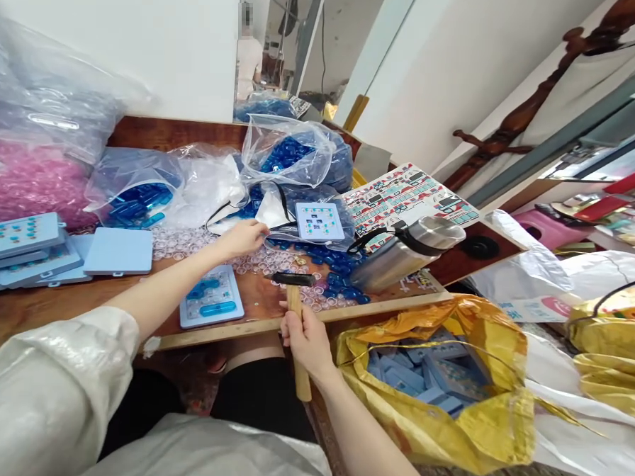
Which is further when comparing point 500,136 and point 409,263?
point 500,136

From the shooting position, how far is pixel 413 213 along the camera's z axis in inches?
20.97

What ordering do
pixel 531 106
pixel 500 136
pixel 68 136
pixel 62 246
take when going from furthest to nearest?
pixel 500 136 > pixel 531 106 > pixel 68 136 > pixel 62 246

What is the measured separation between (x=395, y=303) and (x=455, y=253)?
0.612 feet

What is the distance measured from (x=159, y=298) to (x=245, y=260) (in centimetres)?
22.5

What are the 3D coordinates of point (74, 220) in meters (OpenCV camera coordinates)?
(-0.493, -0.046, 0.364)

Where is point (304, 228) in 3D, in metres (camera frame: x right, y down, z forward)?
(-0.032, -0.028, 0.505)

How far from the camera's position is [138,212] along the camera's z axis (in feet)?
1.437

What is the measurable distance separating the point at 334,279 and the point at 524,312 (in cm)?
127.0

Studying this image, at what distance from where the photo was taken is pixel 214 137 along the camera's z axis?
0.645m

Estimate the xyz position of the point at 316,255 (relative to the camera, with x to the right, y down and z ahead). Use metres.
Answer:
(-0.007, 0.051, 0.528)

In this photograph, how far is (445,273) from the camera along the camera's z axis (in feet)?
1.857

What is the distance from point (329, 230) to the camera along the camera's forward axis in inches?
20.51

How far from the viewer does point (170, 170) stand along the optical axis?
1.434ft

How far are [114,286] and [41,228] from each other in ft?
0.559

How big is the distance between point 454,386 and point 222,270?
2.014ft

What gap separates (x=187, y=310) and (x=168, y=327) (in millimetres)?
41

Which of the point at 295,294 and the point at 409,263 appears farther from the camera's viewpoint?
the point at 409,263

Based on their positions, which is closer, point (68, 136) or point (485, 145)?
point (68, 136)

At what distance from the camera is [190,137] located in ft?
1.989

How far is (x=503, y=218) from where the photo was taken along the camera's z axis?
125.2 centimetres

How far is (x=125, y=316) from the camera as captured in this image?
0.196m

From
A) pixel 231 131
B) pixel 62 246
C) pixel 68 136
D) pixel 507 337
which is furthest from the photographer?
pixel 231 131
